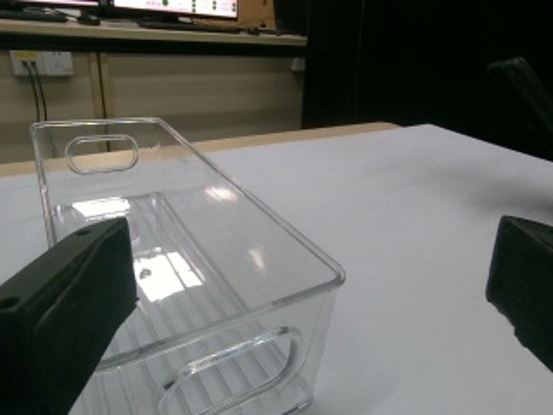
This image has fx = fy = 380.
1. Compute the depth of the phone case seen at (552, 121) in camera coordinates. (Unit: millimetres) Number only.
351
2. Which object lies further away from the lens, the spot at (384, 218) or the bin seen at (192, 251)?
spot at (384, 218)
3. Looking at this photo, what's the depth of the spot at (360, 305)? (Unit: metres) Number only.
0.246
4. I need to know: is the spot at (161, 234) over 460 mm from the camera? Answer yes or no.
no
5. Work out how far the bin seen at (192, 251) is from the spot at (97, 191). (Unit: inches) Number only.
4.6
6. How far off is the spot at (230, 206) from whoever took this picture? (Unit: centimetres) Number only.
22.4
